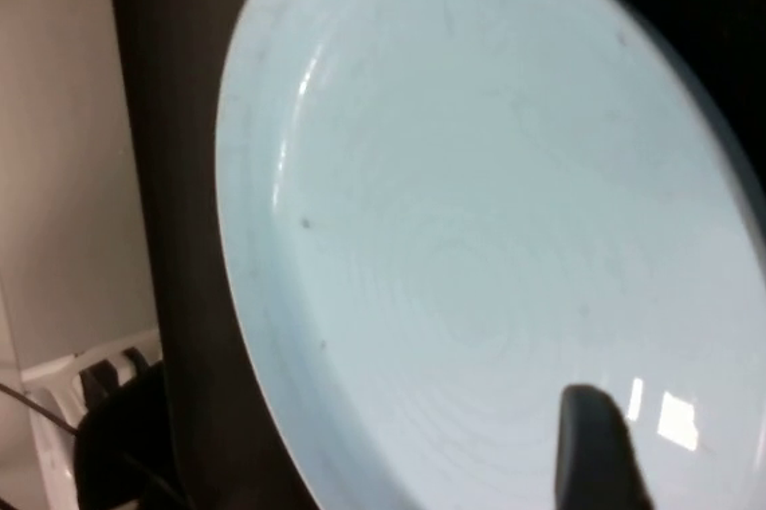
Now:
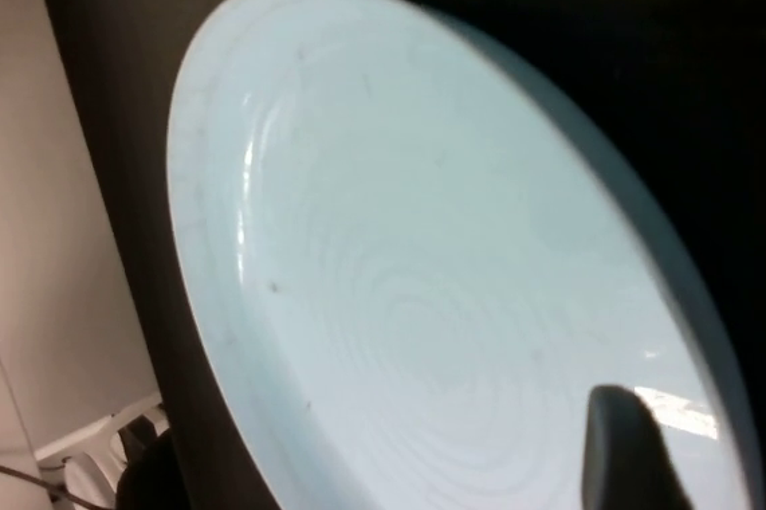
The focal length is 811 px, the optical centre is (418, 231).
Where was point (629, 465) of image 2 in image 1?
on the gripper
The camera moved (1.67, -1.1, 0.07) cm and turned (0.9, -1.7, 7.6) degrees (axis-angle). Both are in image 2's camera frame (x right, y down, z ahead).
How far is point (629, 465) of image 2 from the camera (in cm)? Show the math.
Same point in image 1: it moves with the camera, so can't triangulate
Estimated depth ~ 9.3 cm
